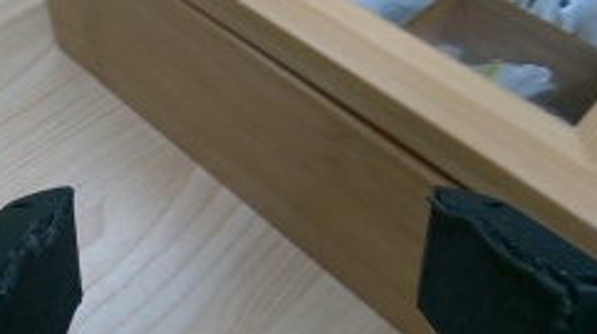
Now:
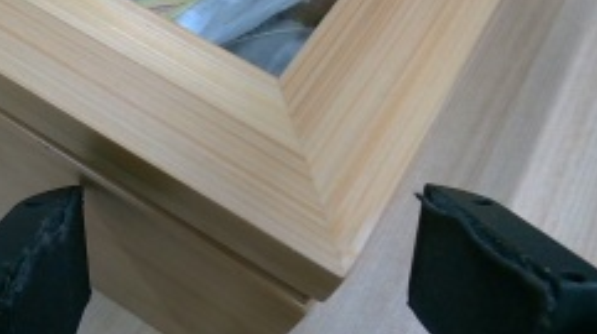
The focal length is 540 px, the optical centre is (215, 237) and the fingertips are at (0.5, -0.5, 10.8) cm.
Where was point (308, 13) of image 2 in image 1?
[555, 97]
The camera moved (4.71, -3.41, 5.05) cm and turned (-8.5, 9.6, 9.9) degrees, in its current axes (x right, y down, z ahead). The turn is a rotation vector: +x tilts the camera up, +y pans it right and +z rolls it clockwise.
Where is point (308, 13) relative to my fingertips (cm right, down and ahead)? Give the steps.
Match in image 1: (555, 97)
Lens distortion: small
Corrected for the turn = (555, 97) rotated by (8.5, -9.6, -9.9) degrees = (421, -25)
Shift in x = 421 - 308 = 113 px
Pixels from centre = 421 - 215 = 206 px
Depth = (focal length * move right - pixels from centre * move ahead) / shift = (540 * 4.71 - 206 * 5.05) / 113 = (2543.4 - 1040.3) / 113 = 1503.1 / 113 = 13.3 cm
Right of the camera = (x - centre x) * depth / focal length = (308 - 215) * 13.3 / 540 = 2.3 cm
Down from the camera = (y - centre y) * depth / focal length = (13 - 237) * 13.3 / 540 = -5.5 cm
From the fingertips = (right, down, depth) - fingertips = (2.3, -5.5, 13.3) - (0.5, -0.5, 10.8) = (1.8, -5.0, 2.5) cm
Would the fingertips close on that exact spot? no
